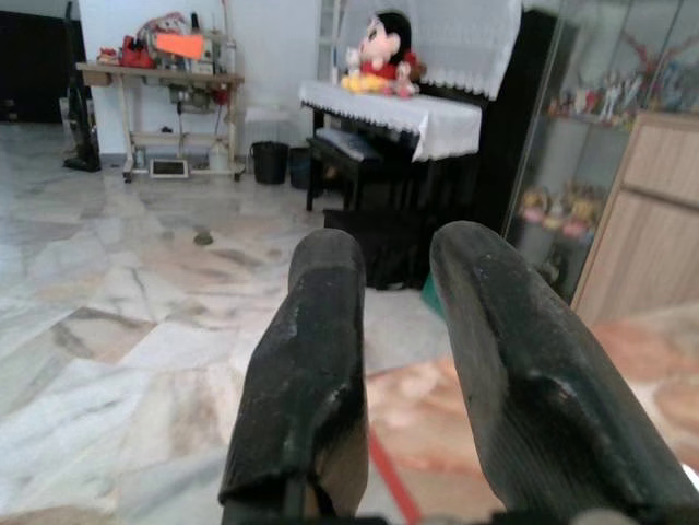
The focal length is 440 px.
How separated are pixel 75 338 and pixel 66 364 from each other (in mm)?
130

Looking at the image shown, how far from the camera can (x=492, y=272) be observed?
2.91 inches

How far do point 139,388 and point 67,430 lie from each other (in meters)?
0.20

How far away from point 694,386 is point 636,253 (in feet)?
2.92

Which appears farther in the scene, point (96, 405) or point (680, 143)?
point (96, 405)

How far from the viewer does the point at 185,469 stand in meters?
1.03

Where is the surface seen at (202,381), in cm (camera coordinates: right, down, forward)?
(-43.7, 35.9, 130.1)

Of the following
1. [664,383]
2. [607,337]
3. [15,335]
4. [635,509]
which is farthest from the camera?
[15,335]

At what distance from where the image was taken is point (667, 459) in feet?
0.20

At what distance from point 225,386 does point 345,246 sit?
1317 millimetres

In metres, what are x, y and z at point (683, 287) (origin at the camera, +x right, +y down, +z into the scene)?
(0.763, 0.061, 0.996)

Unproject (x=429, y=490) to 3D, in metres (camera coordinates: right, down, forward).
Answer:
(0.040, 0.116, 0.220)

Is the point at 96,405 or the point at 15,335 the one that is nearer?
the point at 96,405

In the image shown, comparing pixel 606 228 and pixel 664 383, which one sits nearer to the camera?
pixel 664 383

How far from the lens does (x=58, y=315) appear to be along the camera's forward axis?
1.50 m

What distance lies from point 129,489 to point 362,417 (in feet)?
3.73

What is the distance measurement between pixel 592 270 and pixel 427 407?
1.11 meters

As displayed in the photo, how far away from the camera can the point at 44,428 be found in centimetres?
109.1

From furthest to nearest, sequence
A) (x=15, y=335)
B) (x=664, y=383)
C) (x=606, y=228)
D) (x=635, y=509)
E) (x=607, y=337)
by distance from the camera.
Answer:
(x=15, y=335) → (x=606, y=228) → (x=607, y=337) → (x=664, y=383) → (x=635, y=509)

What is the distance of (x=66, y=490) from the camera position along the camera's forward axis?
0.95m

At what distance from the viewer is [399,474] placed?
229 mm

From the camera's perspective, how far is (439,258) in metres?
0.09

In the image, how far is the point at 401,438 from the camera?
24.8 cm
